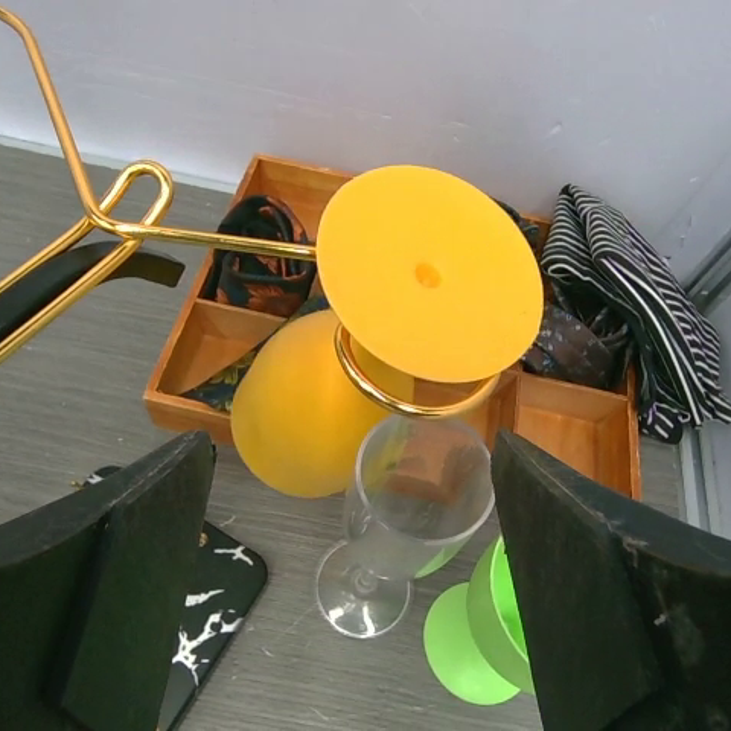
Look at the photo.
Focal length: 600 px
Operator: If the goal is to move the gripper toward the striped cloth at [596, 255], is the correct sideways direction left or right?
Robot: right
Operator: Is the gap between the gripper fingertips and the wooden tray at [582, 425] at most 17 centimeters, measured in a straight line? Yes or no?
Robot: No.
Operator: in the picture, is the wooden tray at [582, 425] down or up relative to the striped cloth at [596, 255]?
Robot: down
